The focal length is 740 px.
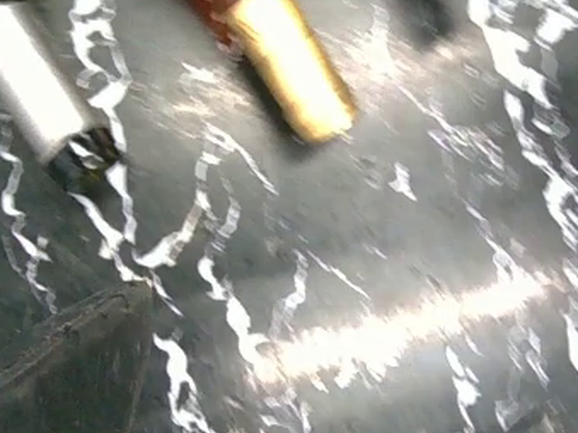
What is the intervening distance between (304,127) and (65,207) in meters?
0.12

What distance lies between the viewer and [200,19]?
1.140 ft

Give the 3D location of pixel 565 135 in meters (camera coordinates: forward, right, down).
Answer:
(0.364, 0.142, -0.042)

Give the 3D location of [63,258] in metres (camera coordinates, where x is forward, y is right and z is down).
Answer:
(0.342, -0.099, 0.019)

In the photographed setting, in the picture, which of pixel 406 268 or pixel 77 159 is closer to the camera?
pixel 77 159

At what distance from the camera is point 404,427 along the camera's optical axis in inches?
14.06

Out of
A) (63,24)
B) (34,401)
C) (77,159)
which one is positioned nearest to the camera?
(34,401)

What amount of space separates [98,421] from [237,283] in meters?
0.22

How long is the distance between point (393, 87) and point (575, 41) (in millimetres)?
100

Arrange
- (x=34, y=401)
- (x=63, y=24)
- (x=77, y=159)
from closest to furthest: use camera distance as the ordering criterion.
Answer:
(x=34, y=401), (x=77, y=159), (x=63, y=24)

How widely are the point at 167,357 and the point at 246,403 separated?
0.04 metres

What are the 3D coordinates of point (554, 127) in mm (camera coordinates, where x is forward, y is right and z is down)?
(363, 136, -46)

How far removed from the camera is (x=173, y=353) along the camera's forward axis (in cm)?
34.7

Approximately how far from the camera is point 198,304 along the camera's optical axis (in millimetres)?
348

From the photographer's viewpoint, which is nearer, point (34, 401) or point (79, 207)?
point (34, 401)

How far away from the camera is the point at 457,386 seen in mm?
360

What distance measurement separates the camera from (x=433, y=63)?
358 millimetres

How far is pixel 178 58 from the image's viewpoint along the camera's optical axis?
1.137 feet

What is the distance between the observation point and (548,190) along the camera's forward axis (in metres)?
0.36

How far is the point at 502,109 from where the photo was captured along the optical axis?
14.20 inches

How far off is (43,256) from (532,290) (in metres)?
0.23

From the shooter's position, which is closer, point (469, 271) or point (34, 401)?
point (34, 401)

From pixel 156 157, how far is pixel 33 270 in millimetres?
73
